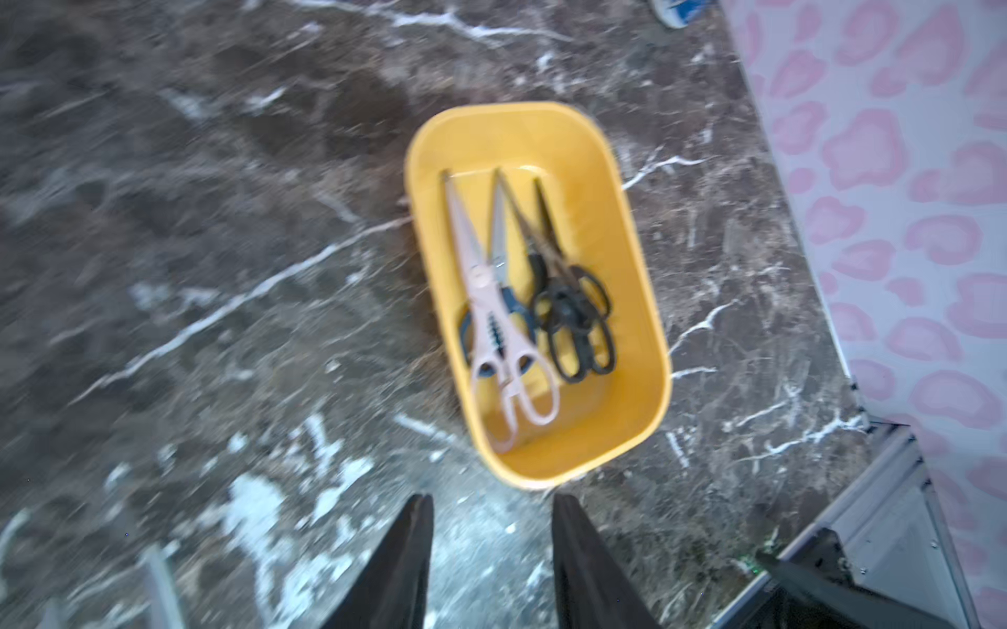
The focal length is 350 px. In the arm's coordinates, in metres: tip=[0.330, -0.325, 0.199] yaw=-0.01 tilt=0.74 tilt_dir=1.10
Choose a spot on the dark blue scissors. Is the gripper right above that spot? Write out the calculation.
Dark blue scissors: pixel (498, 237)
Where the gripper would land: (399, 427)
Error right in the image: about 0.074 m
Error up in the image: about 0.146 m
Image right, in the arm's axes = (cos(yaw), sin(yaw)) = (cos(-0.01), sin(-0.01)) = (1.000, -0.010)
Image up, in the arm's axes = (-sin(yaw), cos(yaw)) = (0.010, 1.000)
Move = error right * image right + error up * image up = 0.074 * (1.000, -0.010) + 0.146 * (0.010, 1.000) = (0.075, 0.145) m
New position = tip + move = (0.330, -0.325) + (0.075, 0.145) = (0.405, -0.180) m
Length of the move = sqrt(0.075^2 + 0.145^2) = 0.163 m
Lined up (within 0.02 m)? 0.163 >= 0.02, so no
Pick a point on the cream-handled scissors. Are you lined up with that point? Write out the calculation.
Cream-handled scissors: pixel (505, 350)
Where the gripper would land: (399, 427)
Error right in the image: about 0.074 m
Error up in the image: about 0.055 m
Image right, in the arm's axes = (cos(yaw), sin(yaw)) = (cos(-0.01), sin(-0.01)) = (1.000, -0.010)
Image up, in the arm's axes = (-sin(yaw), cos(yaw)) = (0.010, 1.000)
Move = error right * image right + error up * image up = 0.074 * (1.000, -0.010) + 0.055 * (0.010, 1.000) = (0.075, 0.054) m
New position = tip + move = (0.330, -0.325) + (0.075, 0.054) = (0.405, -0.271) m
Length of the move = sqrt(0.075^2 + 0.054^2) = 0.092 m
Lined up (within 0.02 m)? 0.092 >= 0.02, so no
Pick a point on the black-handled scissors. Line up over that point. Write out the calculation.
Black-handled scissors: pixel (568, 284)
Where the gripper would land: (399, 427)
Error right in the image: about 0.129 m
Error up in the image: about 0.107 m
Image right, in the arm's axes = (cos(yaw), sin(yaw)) = (cos(-0.01), sin(-0.01)) = (1.000, -0.010)
Image up, in the arm's axes = (-sin(yaw), cos(yaw)) = (0.010, 1.000)
Move = error right * image right + error up * image up = 0.129 * (1.000, -0.010) + 0.107 * (0.010, 1.000) = (0.130, 0.106) m
New position = tip + move = (0.330, -0.325) + (0.130, 0.106) = (0.460, -0.219) m
Length of the move = sqrt(0.130^2 + 0.106^2) = 0.168 m
Lined up already (within 0.02 m)? 0.168 >= 0.02, so no
